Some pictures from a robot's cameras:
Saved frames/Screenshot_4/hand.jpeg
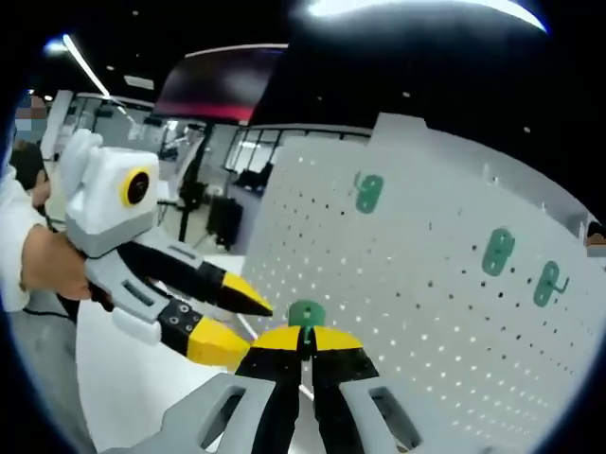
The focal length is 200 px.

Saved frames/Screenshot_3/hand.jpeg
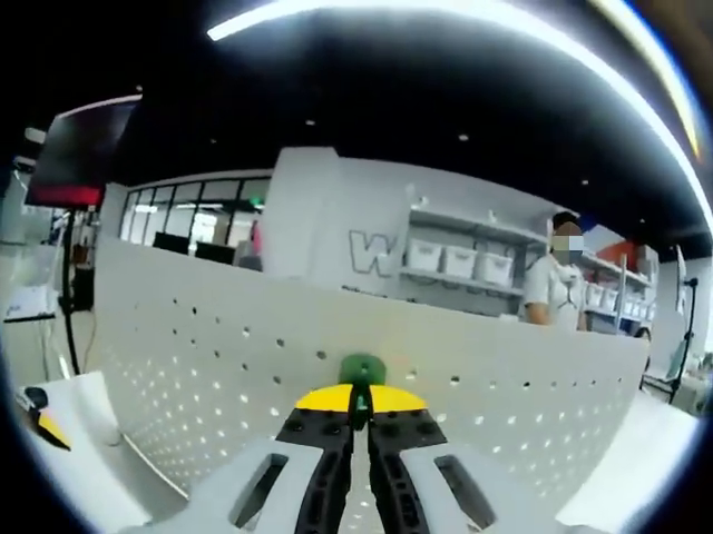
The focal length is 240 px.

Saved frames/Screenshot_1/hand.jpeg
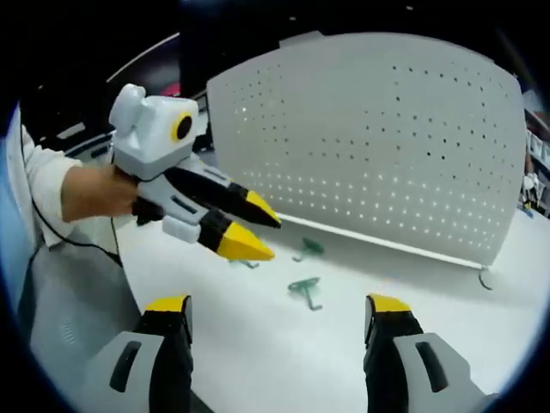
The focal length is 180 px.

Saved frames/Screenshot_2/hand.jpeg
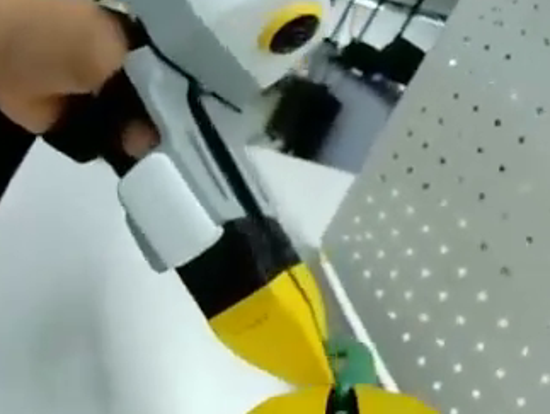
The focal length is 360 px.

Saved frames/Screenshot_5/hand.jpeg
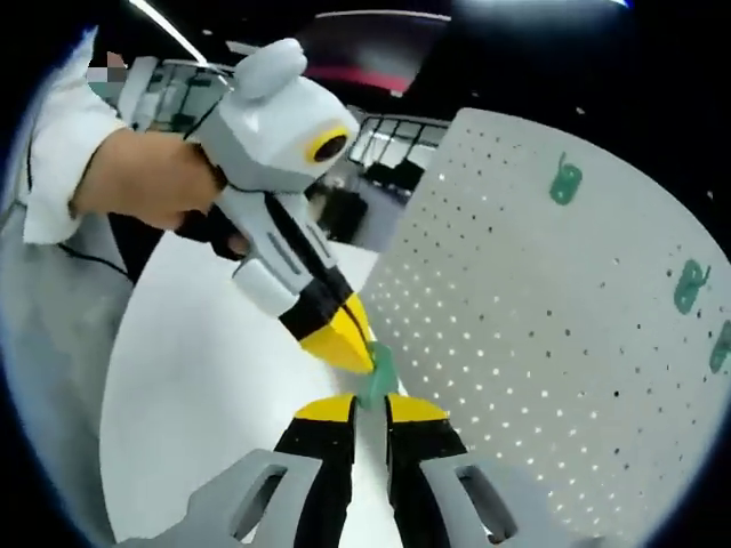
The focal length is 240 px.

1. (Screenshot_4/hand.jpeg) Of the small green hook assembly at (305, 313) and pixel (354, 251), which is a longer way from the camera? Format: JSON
{"result": "pixel (354, 251)"}
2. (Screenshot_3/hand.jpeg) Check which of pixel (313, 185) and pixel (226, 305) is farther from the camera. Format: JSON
{"result": "pixel (313, 185)"}
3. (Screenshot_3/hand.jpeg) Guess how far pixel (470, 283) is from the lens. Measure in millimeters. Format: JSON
{"result_mm": 1919}
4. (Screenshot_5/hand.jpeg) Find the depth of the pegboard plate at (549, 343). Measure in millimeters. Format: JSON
{"result_mm": 165}
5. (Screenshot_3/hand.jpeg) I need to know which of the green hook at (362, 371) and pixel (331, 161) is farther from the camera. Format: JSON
{"result": "pixel (331, 161)"}
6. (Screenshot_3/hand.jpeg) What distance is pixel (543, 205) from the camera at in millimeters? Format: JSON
{"result_mm": 2275}
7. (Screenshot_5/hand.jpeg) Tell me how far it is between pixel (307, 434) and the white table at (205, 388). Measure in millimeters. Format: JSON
{"result_mm": 188}
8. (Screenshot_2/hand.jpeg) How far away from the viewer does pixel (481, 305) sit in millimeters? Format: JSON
{"result_mm": 216}
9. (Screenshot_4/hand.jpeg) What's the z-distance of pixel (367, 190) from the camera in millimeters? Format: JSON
{"result_mm": 221}
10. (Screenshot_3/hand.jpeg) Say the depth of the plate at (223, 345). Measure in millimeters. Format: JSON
{"result_mm": 137}
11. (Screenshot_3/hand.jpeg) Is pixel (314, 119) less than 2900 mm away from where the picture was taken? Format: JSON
{"result": true}
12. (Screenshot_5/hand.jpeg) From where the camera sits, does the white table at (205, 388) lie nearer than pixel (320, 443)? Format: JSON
{"result": false}
